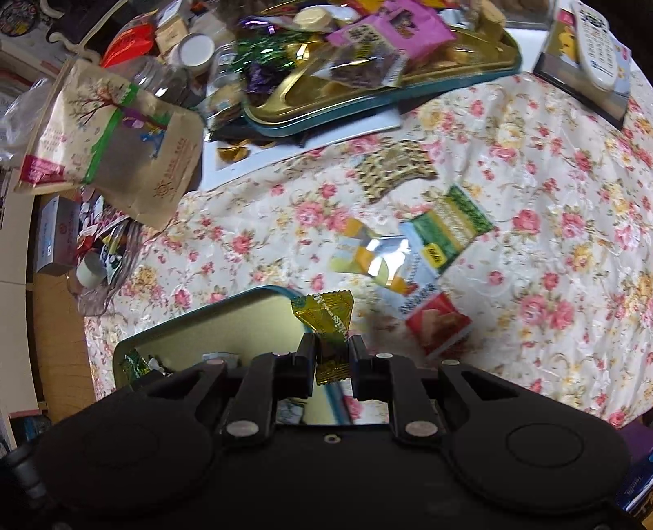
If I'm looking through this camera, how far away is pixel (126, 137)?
approximately 0.266 metres
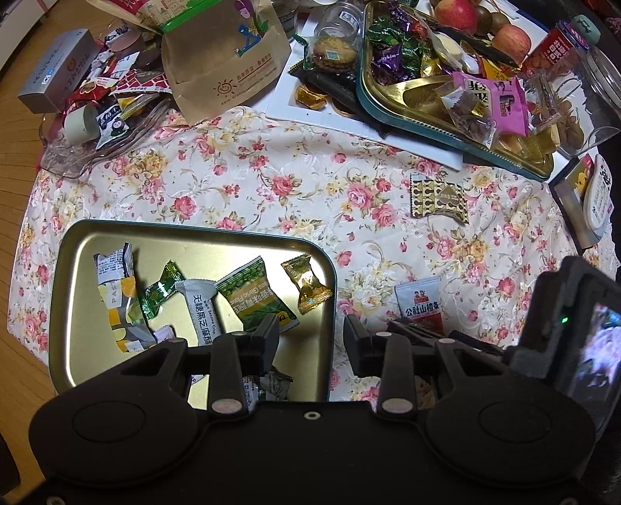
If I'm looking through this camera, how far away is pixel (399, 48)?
approximately 0.227 metres
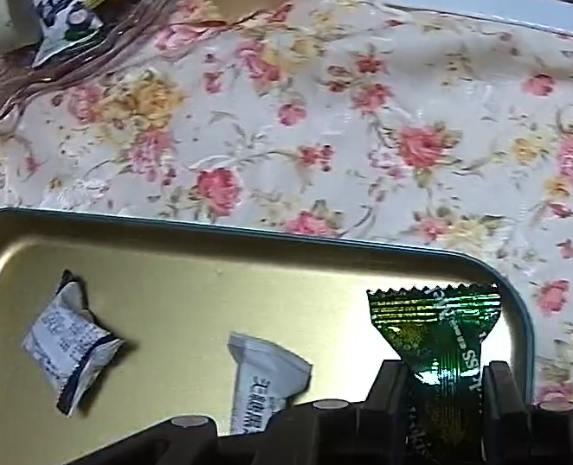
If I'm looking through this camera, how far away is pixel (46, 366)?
approximately 0.309 metres
